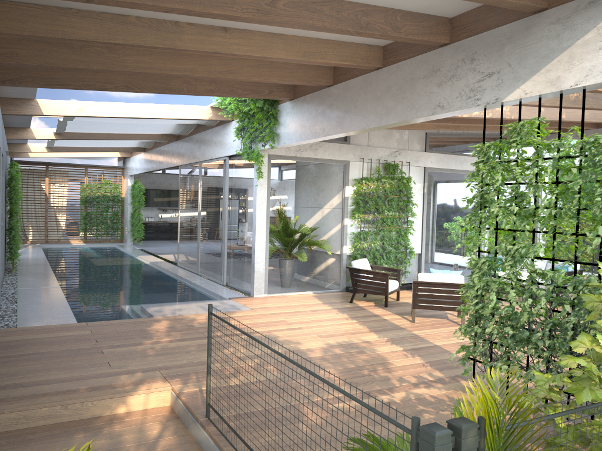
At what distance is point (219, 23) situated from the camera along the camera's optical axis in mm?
5221

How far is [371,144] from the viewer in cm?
1077

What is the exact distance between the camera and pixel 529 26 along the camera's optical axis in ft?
14.7

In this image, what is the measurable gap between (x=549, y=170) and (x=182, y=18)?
11.9ft

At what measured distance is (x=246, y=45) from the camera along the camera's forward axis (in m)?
5.46

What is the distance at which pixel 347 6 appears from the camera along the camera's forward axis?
4.71m

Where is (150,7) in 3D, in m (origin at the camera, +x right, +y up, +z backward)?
(-1.14, 1.66, -3.95)

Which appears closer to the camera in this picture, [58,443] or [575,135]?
[58,443]

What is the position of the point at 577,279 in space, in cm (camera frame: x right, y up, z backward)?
(218, -42, -410)

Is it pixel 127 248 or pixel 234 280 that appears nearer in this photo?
pixel 234 280

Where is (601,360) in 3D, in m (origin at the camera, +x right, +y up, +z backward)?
(1.35, -0.61, -2.35)

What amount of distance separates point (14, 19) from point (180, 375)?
3546 mm

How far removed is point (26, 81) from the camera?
6.53 m

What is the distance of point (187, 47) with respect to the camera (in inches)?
204

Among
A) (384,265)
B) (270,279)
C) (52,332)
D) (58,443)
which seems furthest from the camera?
(384,265)

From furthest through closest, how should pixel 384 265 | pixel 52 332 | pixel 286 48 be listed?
1. pixel 384 265
2. pixel 52 332
3. pixel 286 48

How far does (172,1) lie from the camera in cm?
397

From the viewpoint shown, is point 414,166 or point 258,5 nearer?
point 258,5

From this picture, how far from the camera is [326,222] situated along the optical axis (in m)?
10.4

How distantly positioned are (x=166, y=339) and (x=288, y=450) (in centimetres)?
327

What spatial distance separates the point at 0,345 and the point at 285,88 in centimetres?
528

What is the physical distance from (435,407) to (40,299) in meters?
7.12

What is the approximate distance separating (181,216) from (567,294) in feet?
36.6
